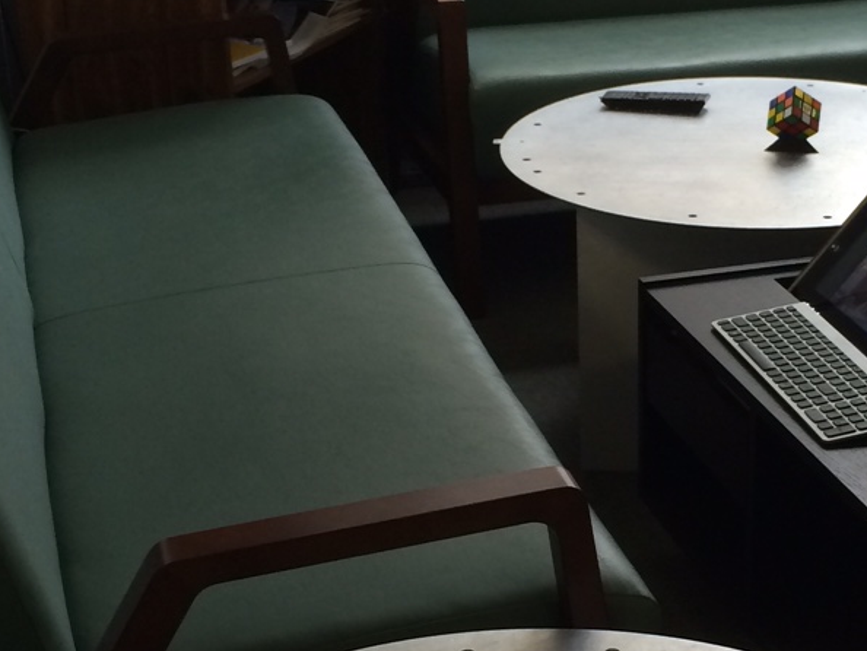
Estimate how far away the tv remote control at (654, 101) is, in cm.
315.4
